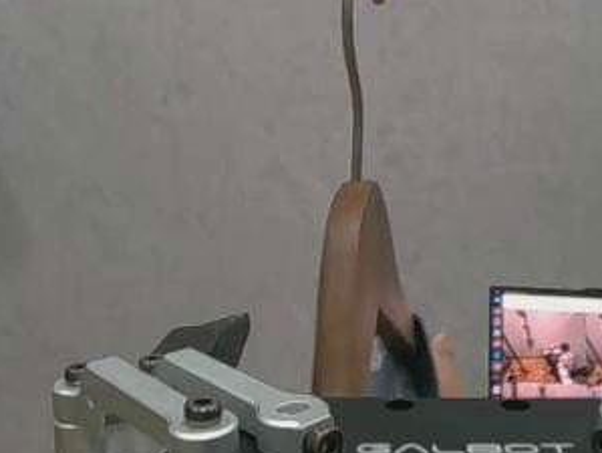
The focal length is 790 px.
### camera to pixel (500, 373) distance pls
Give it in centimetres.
102.2 cm.

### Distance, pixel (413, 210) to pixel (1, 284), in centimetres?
65.6 cm.

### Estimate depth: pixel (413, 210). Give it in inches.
48.0 in.

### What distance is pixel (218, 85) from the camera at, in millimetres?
1228 mm.

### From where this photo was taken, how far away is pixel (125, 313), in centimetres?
129.5 cm.

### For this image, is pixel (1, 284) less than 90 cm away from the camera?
No.

